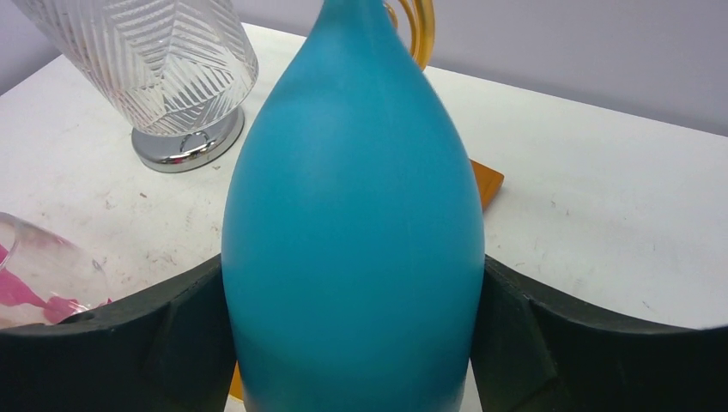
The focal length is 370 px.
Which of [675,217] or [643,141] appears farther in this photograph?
[643,141]

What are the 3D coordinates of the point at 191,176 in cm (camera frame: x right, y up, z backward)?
(-21.0, 3.6, -46.1)

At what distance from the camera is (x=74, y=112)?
0.559 metres

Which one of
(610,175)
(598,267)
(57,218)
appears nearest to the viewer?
(598,267)

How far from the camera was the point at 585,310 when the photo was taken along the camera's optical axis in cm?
8.3

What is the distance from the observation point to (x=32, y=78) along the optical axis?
623mm

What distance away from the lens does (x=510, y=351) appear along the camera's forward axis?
0.096 m

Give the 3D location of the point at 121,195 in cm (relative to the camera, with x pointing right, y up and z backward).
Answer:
(-29.5, 1.2, -45.4)

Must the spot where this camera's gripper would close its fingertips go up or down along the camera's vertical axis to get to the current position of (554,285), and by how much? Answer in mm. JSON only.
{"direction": "down", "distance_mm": 55}

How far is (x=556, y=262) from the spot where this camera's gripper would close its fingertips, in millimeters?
276

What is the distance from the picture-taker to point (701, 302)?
1.035ft

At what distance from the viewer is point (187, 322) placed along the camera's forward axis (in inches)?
3.58

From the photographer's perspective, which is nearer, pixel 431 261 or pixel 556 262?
pixel 431 261

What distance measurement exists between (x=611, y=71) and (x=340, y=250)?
0.494 metres

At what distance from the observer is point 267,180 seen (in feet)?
0.274

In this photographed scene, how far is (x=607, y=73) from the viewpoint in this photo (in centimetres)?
44.0

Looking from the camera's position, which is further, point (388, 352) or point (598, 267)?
point (598, 267)

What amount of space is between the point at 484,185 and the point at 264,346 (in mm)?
332

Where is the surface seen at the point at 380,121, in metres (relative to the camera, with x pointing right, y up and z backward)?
(0.004, 0.018, -0.080)

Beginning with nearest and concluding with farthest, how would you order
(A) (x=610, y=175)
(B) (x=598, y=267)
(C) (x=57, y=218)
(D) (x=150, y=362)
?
(D) (x=150, y=362)
(B) (x=598, y=267)
(A) (x=610, y=175)
(C) (x=57, y=218)

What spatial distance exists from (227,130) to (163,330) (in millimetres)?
443

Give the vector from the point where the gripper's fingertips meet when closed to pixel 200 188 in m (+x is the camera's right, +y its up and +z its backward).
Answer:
(-0.191, 0.039, -0.298)

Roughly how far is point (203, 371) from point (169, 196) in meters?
0.396

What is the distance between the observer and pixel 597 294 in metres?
0.328

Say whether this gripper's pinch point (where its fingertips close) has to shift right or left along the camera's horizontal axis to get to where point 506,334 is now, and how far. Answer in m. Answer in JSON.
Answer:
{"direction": "right", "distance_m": 0.042}

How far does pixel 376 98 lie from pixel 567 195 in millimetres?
376
